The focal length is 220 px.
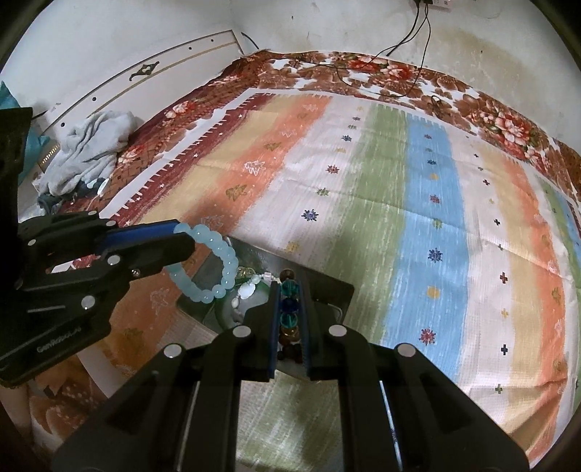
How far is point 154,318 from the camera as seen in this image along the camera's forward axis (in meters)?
0.230

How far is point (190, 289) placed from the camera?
0.143 meters

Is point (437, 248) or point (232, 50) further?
point (232, 50)

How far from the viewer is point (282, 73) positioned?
712 mm

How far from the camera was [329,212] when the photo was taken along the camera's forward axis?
321mm

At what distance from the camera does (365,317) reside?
0.228 m

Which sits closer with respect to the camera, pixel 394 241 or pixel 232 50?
pixel 394 241

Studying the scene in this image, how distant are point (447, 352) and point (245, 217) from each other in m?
0.330

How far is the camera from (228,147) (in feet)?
1.462

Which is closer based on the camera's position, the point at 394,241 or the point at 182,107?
the point at 394,241

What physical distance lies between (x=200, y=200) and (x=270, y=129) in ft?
0.809

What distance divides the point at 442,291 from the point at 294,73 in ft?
2.829

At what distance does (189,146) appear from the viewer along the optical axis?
47.1 centimetres

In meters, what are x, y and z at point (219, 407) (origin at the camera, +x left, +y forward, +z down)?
(0.019, 0.044, 0.046)

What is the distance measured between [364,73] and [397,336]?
2.957 ft

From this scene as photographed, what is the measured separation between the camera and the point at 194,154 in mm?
448

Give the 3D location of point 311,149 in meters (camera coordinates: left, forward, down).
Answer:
(-0.041, 0.415, -0.167)

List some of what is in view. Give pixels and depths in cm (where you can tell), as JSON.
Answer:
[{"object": "striped cloth", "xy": [418, 218], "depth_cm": 30.2}, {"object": "steel tray", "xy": [327, 287], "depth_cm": 19.5}, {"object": "grey towel", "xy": [91, 145]}, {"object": "multicoloured bead bracelet", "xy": [289, 312]}]
